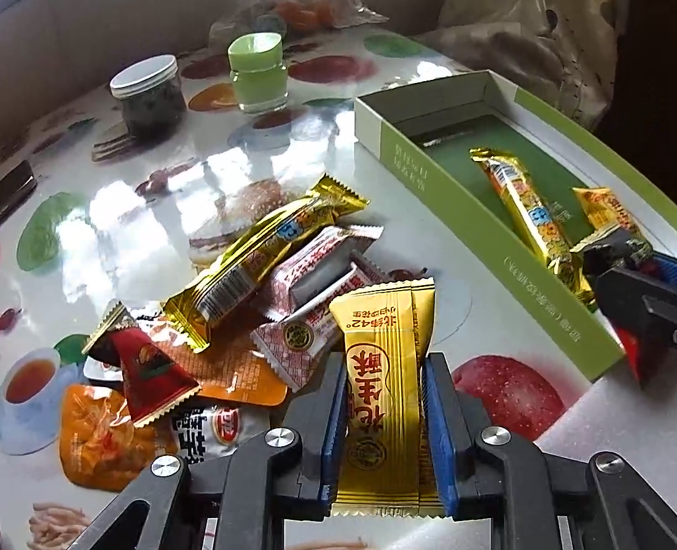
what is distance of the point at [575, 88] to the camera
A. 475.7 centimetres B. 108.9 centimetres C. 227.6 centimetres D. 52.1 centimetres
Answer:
D.
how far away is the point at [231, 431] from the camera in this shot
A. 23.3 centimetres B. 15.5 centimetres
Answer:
B.
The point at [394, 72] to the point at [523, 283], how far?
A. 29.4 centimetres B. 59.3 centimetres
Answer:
A.
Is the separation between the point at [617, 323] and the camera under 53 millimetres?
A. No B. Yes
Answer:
A.
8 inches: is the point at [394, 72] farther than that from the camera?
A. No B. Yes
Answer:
B.
